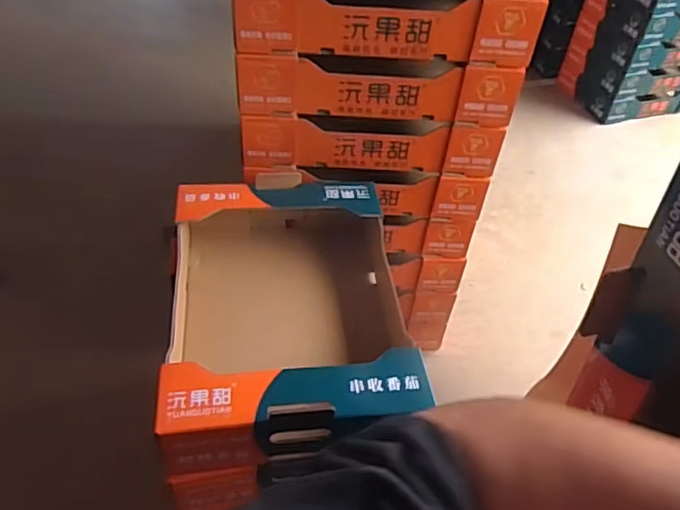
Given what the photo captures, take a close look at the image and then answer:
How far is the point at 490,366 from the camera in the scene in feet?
4.04

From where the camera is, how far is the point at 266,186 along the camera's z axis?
84.0 cm

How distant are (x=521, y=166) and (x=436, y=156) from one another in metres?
0.98

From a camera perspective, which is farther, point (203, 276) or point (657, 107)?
point (657, 107)

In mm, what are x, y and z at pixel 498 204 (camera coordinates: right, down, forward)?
(444, -142, 1612)

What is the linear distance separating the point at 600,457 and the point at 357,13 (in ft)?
2.11

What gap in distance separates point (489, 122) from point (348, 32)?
24.3 centimetres

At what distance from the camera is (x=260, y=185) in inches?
32.97

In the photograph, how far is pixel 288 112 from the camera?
827mm

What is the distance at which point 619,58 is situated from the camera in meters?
1.78

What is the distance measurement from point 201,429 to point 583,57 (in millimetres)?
1840

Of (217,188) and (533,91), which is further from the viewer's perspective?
(533,91)

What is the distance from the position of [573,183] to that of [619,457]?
63.90 inches

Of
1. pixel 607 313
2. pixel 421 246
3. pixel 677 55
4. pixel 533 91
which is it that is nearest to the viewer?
pixel 607 313

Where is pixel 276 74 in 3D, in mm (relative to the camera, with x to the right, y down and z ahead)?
(-86, -245, 779)

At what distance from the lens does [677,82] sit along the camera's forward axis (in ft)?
6.32

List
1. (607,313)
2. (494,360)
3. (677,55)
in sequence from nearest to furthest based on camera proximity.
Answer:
(607,313) < (494,360) < (677,55)

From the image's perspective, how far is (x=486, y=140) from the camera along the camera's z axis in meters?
0.85

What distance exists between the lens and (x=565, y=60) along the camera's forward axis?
2006 mm

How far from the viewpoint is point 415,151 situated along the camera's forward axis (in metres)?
0.88

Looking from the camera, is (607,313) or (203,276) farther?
(203,276)

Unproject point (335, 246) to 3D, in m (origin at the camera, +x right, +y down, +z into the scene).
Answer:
(-0.007, -0.014, 0.892)

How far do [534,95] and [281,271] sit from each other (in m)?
1.55
